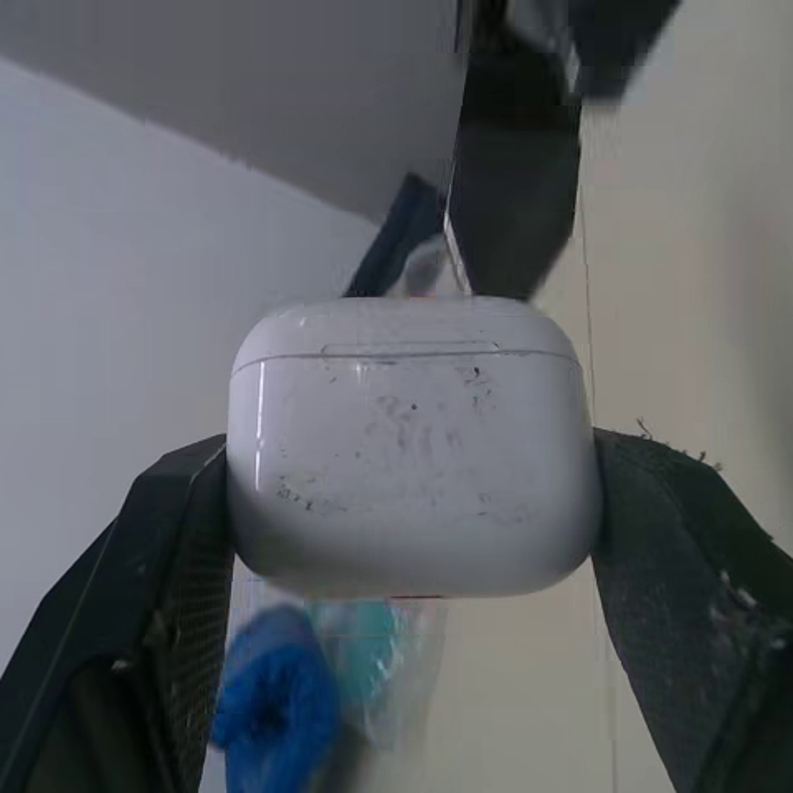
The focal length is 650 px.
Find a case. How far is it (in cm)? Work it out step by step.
Location: (410, 448)
Endpoints: (227, 446), (593, 446)
Size in the image = 593 - 227 = 366 px
Actual size ≈ 5.0 cm
Distance = focal length × actual size / size in the image = 650 × 5.0 / 366 = 8.9 cm
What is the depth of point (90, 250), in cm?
82.6
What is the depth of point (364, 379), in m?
0.089
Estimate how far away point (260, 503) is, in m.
0.084
